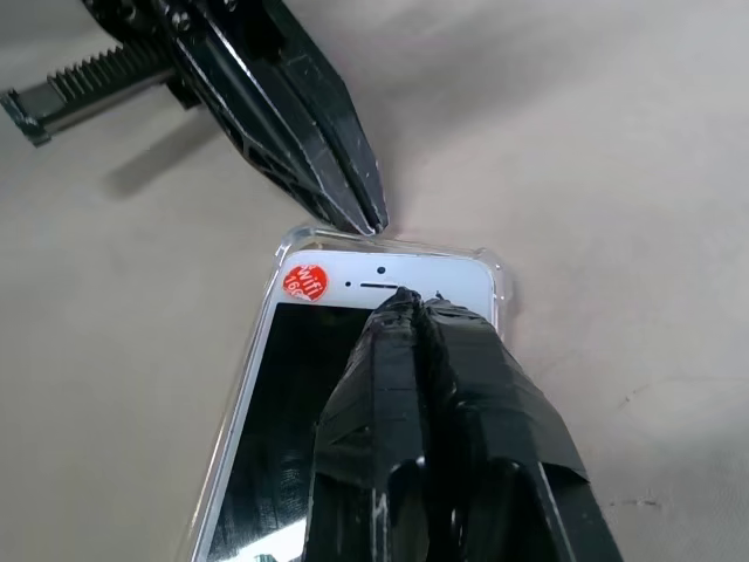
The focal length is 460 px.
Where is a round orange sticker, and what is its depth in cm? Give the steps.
Position in the image: (306, 281)
Edges: (283, 282), (327, 282)
Apparent size = 327 - 283 = 44 px
True size ≈ 1.1 cm
Depth = focal length × true size / apparent size = 460 × 1.1 / 44 = 11.5 cm
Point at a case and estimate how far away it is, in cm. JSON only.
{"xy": [306, 237], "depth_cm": 12.4}
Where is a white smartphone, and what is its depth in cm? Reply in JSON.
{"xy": [325, 292], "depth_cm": 11.1}
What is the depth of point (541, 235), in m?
0.117
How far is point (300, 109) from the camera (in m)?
0.115
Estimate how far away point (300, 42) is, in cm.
12.1
